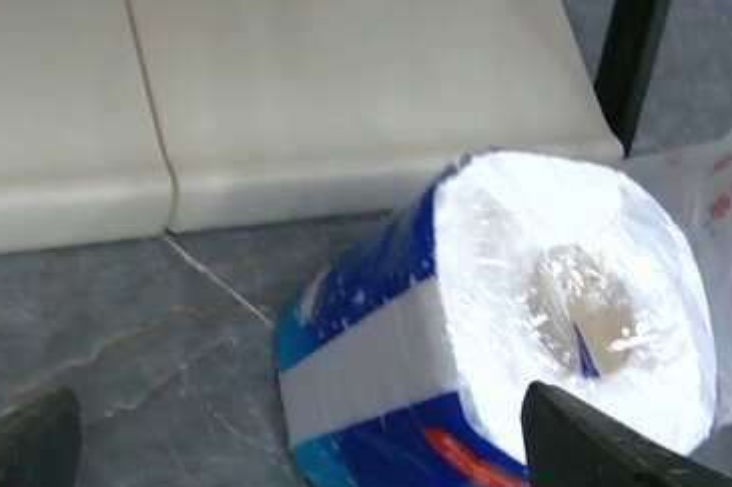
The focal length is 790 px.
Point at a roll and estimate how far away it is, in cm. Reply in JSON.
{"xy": [534, 265], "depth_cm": 22.5}
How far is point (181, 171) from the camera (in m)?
0.284
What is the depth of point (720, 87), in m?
0.484
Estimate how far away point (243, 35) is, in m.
0.314
